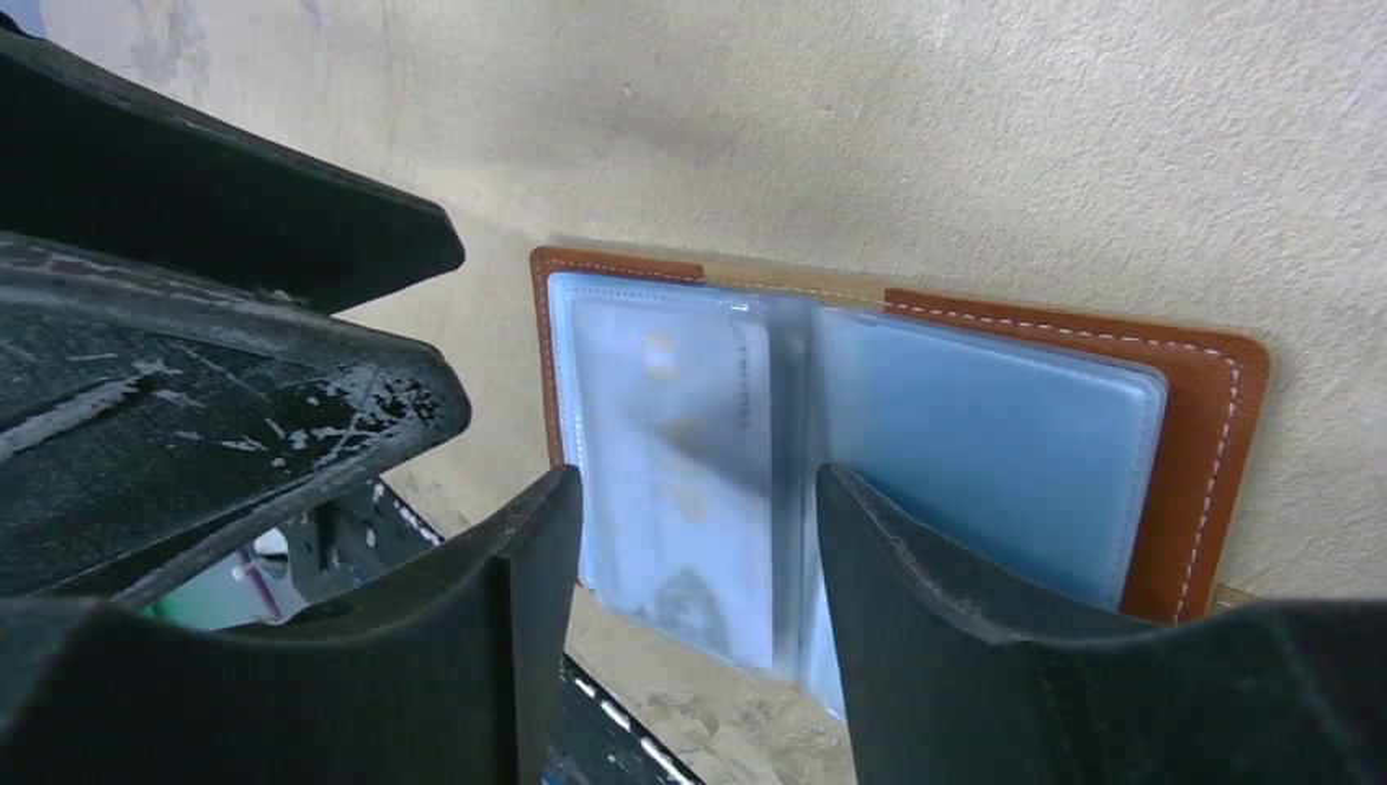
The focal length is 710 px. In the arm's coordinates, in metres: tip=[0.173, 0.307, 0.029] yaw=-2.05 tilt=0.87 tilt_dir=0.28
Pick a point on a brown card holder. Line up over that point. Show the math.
Brown card holder: at (1216, 363)
Spot straight below the gripper: (726, 463)
Gap right in the image ≈ 0.083 m
Gap up in the image ≈ 0.034 m
Image right, in the arm's axes = (cos(yaw), sin(yaw)) = (cos(-2.05), sin(-2.05)) = (-0.461, -0.887)
Image up, in the arm's axes = (-sin(yaw), cos(yaw)) = (0.887, -0.461)
Move = gap right × image right + gap up × image up = 0.083 × (-0.461, -0.887) + 0.034 × (0.887, -0.461) = (-0.008, -0.089) m
Target = tip + move = (0.173, 0.307) + (-0.008, -0.089) = (0.165, 0.218) m
Distance to move = √((-0.008)² + (-0.089)²) = 0.089 m
Already lined up (within 0.02 m)? 0.089 ≥ 0.02, so no
